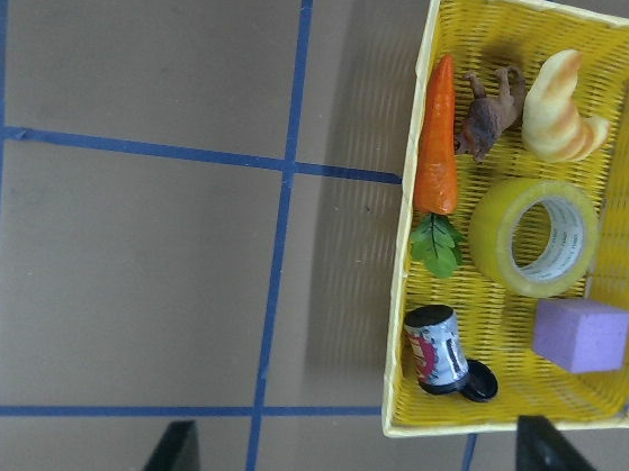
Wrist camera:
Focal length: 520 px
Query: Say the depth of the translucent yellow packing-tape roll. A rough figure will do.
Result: Around 54 centimetres.
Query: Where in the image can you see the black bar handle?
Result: Black bar handle not visible.
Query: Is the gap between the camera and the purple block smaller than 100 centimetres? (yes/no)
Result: Yes.
